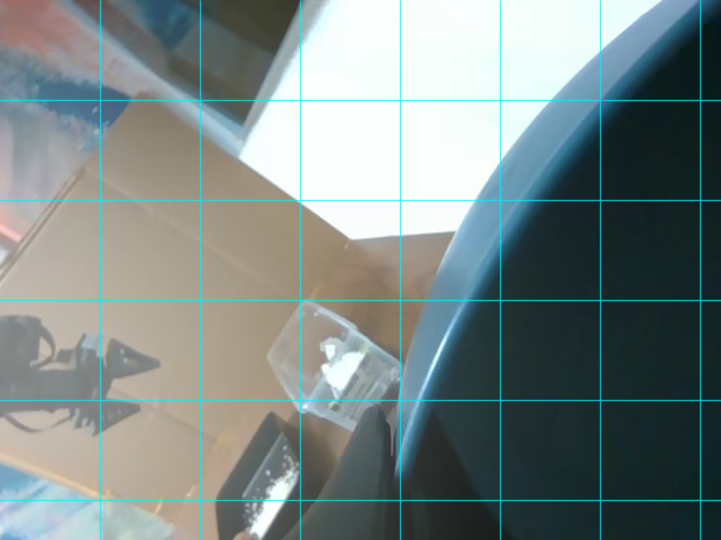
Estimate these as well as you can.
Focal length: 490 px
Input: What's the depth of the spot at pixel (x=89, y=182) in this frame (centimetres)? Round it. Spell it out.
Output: One hundred twelve centimetres.
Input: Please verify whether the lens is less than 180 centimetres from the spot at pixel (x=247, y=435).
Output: Yep.
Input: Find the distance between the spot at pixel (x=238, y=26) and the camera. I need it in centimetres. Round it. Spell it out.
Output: One hundred seventeen centimetres.
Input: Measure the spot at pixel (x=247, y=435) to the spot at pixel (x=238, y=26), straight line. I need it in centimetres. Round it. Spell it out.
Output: Ninety-five centimetres.
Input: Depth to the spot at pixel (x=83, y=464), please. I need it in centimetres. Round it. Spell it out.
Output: One hundred fourteen centimetres.
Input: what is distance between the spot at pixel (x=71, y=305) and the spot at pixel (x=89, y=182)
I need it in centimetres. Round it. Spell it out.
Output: Twenty-eight centimetres.
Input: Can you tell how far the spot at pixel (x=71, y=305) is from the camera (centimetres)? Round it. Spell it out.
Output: One hundred twelve centimetres.
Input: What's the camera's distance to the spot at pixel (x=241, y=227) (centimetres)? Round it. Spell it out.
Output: One hundred twenty-three centimetres.
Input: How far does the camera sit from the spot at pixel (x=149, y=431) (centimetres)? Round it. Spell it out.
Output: One hundred eighteen centimetres.
